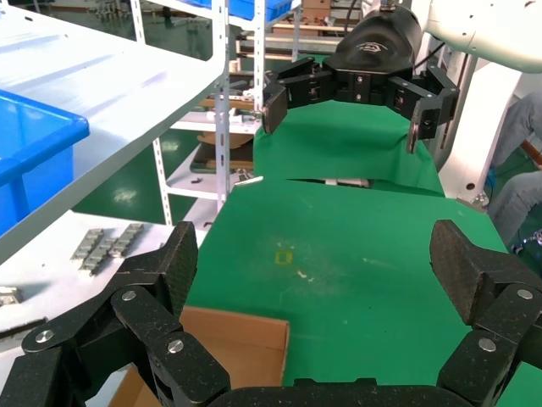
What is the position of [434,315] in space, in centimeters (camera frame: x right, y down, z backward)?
(27.2, 18.7, -59.8)

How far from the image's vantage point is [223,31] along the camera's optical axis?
665 mm

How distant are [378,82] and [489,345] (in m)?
0.266

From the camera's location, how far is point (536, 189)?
1533 mm

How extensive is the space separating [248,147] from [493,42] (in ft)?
5.272

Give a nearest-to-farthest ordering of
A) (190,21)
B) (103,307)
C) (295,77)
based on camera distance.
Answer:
(103,307)
(295,77)
(190,21)

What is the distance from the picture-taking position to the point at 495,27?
0.501 meters

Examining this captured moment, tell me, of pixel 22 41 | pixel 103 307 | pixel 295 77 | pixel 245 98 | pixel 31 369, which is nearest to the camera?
pixel 31 369

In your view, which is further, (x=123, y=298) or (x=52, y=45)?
(x=52, y=45)

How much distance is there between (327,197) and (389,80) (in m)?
0.609

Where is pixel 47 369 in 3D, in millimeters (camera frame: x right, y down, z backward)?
(-51, 38, -85)

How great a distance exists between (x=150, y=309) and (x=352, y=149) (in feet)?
4.490

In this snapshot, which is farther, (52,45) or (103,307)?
(52,45)

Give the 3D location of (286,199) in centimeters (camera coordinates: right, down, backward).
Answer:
(3.8, -0.9, -88.5)

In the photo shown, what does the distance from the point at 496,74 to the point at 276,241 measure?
1.534 m

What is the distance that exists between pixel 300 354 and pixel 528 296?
18.53 inches

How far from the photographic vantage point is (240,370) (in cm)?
50.5

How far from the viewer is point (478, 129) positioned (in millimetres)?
1794

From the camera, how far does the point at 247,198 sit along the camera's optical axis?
0.885 m

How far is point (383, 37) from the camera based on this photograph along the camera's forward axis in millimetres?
331

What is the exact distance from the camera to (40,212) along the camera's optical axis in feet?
1.061

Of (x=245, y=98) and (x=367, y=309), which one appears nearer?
(x=367, y=309)

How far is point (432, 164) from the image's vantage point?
1.368 m
